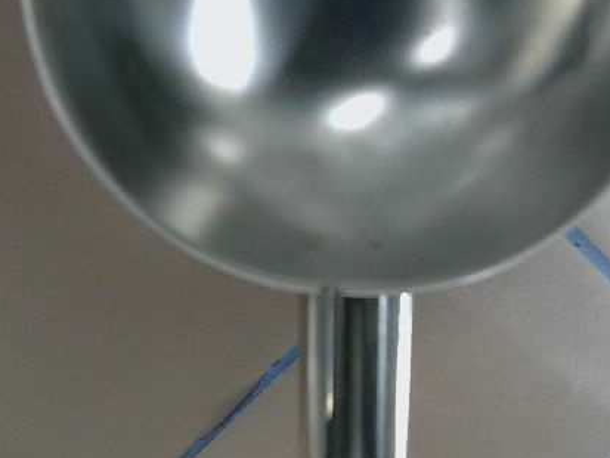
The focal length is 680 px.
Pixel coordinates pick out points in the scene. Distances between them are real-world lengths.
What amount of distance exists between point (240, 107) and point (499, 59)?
51 millimetres

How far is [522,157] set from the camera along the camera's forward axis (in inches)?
4.78

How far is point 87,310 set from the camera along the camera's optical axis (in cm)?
35.3

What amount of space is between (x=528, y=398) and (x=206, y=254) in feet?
1.619

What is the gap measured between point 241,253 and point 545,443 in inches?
22.18

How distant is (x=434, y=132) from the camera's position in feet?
0.422

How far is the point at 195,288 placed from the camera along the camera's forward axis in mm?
369

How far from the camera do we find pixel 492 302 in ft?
1.516

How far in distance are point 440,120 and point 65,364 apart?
300 mm

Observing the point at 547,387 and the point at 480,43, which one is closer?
the point at 480,43

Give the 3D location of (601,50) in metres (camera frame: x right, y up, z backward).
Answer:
(0.053, 0.032, -0.123)

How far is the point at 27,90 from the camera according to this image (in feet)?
0.908

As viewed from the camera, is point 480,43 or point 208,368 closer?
point 480,43

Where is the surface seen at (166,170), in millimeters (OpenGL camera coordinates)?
(-25, 10, -120)

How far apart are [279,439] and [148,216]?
386 mm

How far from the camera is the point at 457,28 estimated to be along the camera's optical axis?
13.3 cm

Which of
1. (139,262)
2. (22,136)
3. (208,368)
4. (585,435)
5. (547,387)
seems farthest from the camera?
(585,435)

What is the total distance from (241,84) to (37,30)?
4.0cm

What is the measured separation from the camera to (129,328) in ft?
1.211

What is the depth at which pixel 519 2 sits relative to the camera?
133 millimetres

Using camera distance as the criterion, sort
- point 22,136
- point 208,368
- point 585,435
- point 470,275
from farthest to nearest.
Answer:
point 585,435, point 208,368, point 22,136, point 470,275

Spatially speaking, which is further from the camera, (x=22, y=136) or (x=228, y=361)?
(x=228, y=361)

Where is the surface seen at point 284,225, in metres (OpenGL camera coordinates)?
(-0.004, 0.001, -0.119)
